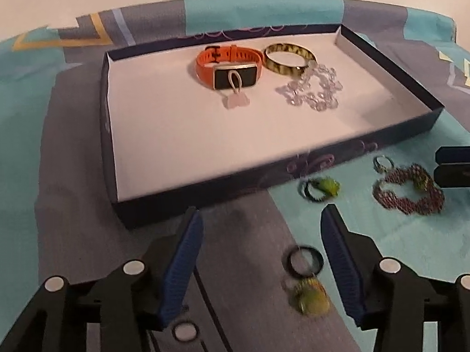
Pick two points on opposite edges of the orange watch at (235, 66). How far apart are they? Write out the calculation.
Real size: about 6.2 cm
Edges: (195, 68), (261, 65)
Apparent size = sqrt((261 - 195)^2 + (68 - 65)^2) = 66 px
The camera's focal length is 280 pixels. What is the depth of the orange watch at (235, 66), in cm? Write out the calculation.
Distance = focal length * real size / apparent size = 280 * 6.2 / 66 = 26.3 cm
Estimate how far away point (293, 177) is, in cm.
19.5
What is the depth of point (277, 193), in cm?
19.2
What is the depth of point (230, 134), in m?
0.224
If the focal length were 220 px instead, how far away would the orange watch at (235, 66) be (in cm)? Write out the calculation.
Distance = focal length * real size / apparent size = 220 * 6.2 / 66 = 20.7 cm
